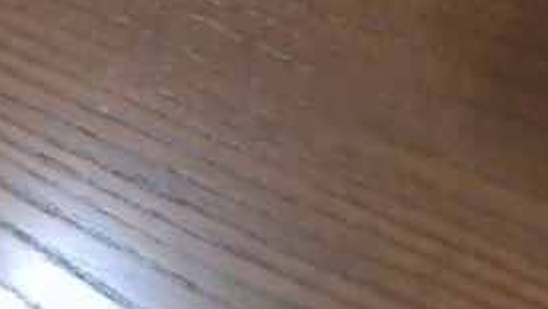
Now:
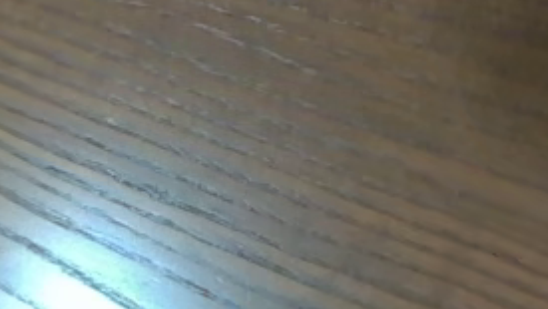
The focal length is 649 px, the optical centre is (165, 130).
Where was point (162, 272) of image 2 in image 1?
[148, 263]
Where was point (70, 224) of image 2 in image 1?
[57, 212]
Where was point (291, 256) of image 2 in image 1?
[279, 252]
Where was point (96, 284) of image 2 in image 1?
[81, 273]
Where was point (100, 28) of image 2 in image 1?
[96, 16]
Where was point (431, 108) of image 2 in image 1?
[425, 110]
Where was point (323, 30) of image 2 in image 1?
[321, 28]
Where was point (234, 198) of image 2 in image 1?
[224, 192]
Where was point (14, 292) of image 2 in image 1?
out of view
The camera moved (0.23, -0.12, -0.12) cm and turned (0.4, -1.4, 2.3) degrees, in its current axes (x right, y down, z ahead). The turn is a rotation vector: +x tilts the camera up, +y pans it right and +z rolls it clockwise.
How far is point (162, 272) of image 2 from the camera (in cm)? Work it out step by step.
Same point in image 1: (148, 263)
Lens distortion: small
Without the rotation = (148, 263) rotated by (-0.4, 1.4, -2.3) degrees = (169, 268)
Disparity in x = 169 - 162 = 7 px, too small to triangulate
Depth by eye ≈ 19.3 cm
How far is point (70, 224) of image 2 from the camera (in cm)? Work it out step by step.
Same point in image 1: (57, 212)
Lens distortion: small
Without the rotation = (57, 212) rotated by (-0.4, 1.4, -2.3) degrees = (77, 220)
Disparity in x = 77 - 70 = 7 px, too small to triangulate
Depth by eye ≈ 20.1 cm
